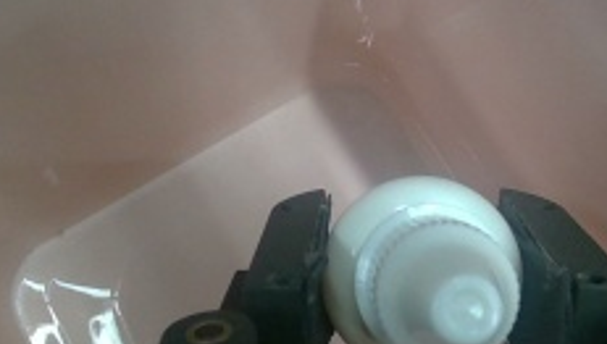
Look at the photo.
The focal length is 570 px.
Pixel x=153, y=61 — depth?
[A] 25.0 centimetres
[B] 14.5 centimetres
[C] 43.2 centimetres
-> [B] 14.5 centimetres
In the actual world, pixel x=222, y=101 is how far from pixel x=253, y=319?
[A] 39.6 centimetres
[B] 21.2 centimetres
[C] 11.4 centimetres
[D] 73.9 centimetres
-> [C] 11.4 centimetres
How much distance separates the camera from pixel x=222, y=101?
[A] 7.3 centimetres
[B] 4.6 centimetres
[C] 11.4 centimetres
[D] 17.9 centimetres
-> [D] 17.9 centimetres
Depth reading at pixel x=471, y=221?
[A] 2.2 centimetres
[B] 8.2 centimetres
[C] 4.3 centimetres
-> [B] 8.2 centimetres
